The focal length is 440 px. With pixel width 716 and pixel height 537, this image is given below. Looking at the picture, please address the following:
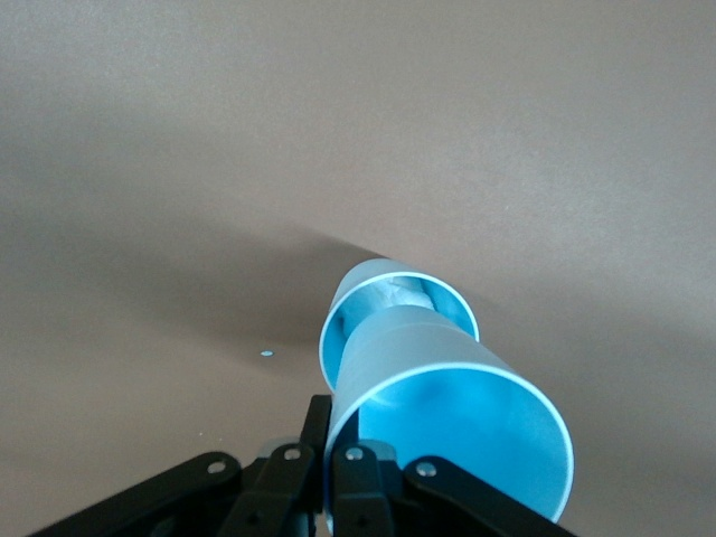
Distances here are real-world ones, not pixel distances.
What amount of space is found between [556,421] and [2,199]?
310mm

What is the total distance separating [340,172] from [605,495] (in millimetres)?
313

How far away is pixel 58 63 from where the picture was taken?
238 millimetres

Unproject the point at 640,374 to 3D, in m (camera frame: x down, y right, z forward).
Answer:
(0.072, 0.200, 0.308)

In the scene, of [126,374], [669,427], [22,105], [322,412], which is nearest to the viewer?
[322,412]

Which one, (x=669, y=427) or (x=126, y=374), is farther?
(x=669, y=427)

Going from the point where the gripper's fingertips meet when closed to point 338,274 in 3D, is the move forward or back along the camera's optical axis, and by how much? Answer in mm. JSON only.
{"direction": "forward", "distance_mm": 112}

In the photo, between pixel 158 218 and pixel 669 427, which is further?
pixel 669 427

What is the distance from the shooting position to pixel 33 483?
0.296 metres

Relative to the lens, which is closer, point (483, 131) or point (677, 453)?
point (483, 131)

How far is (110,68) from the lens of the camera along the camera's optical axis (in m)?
0.240

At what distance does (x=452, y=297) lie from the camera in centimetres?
26.7

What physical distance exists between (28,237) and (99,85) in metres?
0.101

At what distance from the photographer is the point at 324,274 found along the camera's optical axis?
276mm

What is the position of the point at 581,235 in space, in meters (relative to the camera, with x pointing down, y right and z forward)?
(-0.025, 0.143, 0.281)

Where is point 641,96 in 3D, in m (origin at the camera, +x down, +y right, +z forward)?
(-0.108, 0.172, 0.264)

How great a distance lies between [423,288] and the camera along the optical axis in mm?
276

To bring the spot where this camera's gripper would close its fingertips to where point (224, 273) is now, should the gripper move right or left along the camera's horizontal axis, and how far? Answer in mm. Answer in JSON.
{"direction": "left", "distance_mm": 76}

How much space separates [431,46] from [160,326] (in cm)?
23.8

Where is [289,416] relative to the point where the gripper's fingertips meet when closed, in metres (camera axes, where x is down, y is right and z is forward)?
(0.036, -0.039, 0.133)

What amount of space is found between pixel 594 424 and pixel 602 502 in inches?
2.76

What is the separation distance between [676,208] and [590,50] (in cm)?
11.7

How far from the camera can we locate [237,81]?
0.246 meters

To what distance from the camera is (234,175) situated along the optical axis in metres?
0.258

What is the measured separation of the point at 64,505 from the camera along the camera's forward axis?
301 millimetres

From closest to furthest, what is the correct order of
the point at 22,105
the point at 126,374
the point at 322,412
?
1. the point at 322,412
2. the point at 22,105
3. the point at 126,374

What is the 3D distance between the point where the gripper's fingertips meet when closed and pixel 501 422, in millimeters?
71
